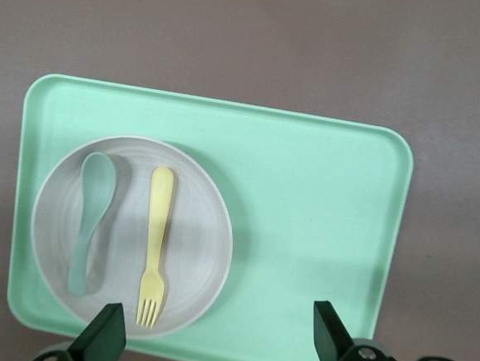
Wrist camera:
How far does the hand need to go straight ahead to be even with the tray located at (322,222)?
~152 millimeters
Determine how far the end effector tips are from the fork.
~173 millimeters
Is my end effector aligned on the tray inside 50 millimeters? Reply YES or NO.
NO
